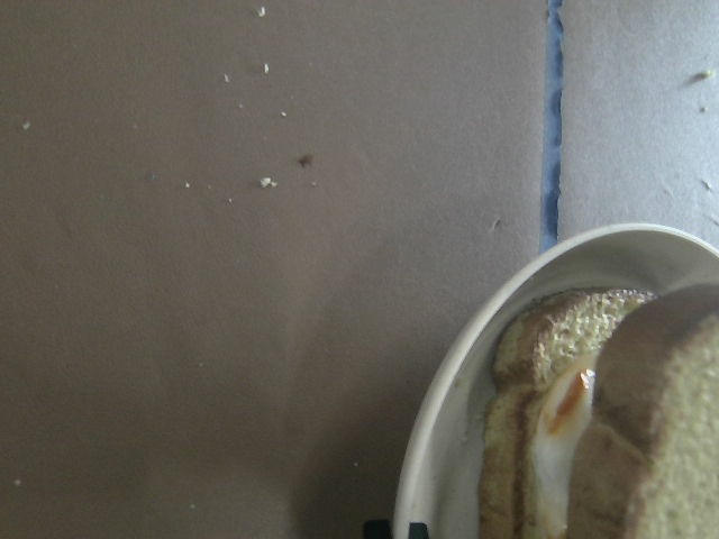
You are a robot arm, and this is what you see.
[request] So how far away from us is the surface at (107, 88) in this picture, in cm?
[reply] 15.6 cm
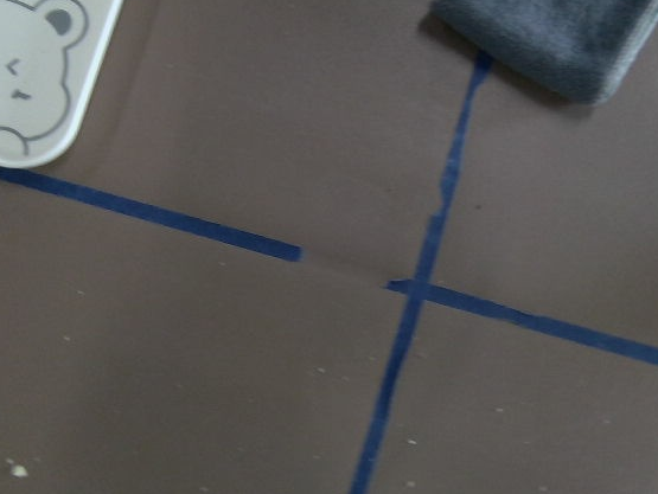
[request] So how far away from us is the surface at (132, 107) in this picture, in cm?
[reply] 33.1 cm
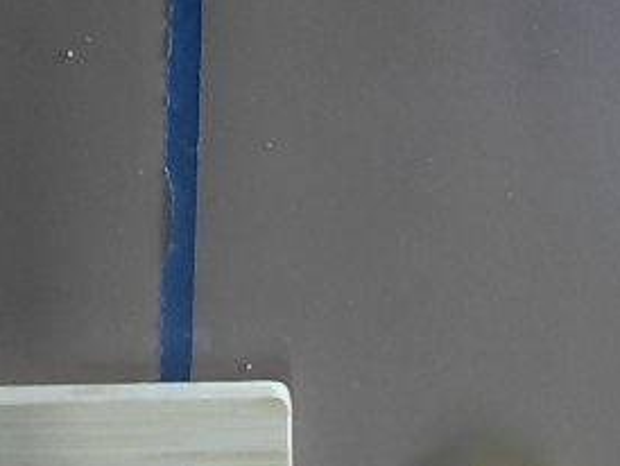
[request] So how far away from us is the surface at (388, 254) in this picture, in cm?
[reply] 32.6 cm
